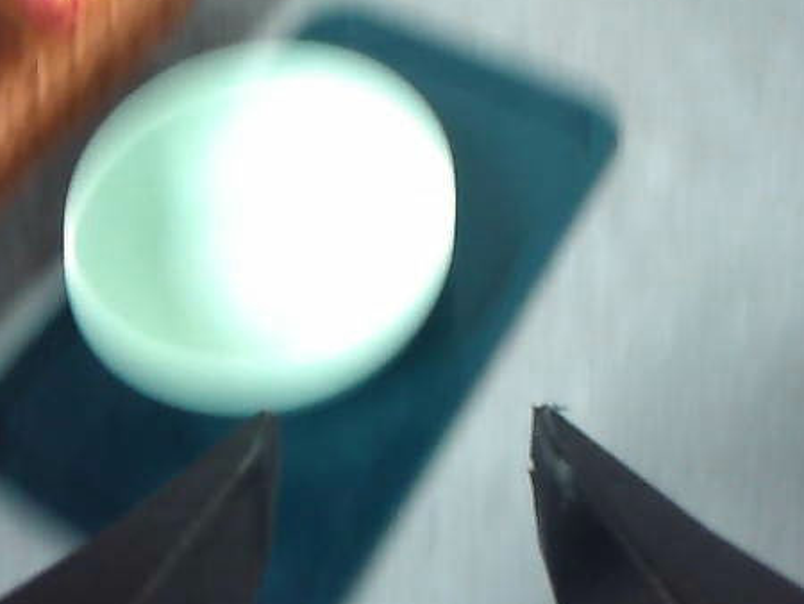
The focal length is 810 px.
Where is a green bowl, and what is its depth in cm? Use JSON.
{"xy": [261, 213], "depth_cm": 31.9}
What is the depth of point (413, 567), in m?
0.28
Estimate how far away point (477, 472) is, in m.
0.29
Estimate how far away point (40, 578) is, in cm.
7.9
